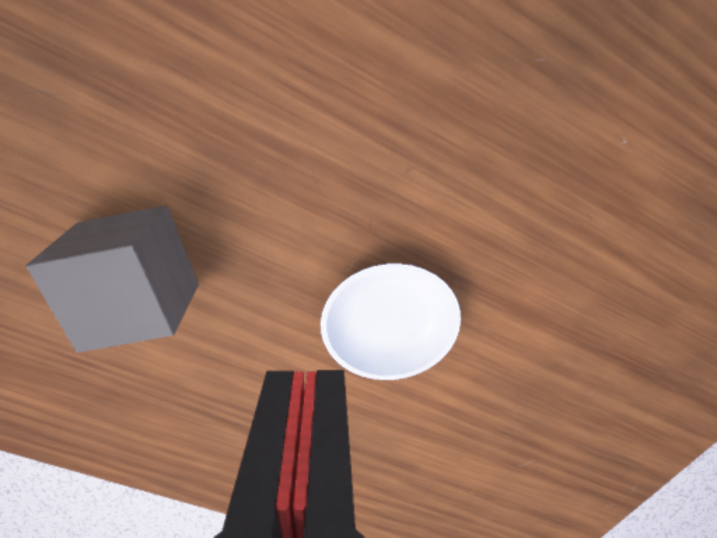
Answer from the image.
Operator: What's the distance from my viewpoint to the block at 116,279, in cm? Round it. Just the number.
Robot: 22
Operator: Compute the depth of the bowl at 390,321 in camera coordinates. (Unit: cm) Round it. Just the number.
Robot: 29
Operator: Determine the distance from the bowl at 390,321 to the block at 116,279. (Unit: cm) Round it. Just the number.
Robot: 15
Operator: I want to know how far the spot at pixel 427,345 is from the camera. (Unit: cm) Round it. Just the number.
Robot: 29
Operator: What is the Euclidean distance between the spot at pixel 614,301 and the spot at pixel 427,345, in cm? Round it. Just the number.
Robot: 12
